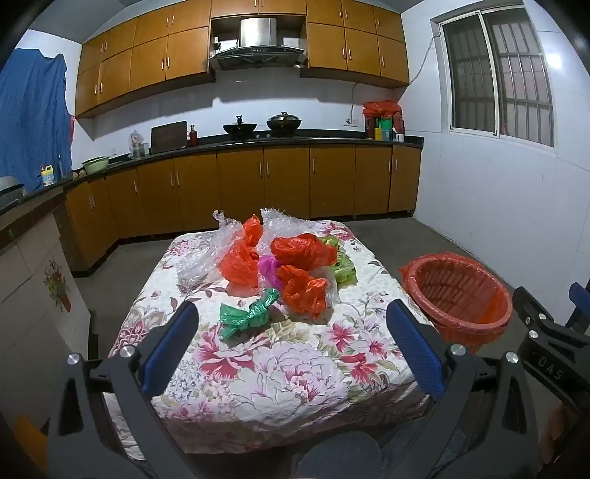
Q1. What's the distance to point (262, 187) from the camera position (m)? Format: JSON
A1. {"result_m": 1.805}

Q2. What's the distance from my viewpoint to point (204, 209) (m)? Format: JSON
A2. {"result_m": 1.785}

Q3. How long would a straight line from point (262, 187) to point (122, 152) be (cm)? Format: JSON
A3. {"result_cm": 175.0}

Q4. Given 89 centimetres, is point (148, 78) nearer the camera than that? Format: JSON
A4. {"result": false}

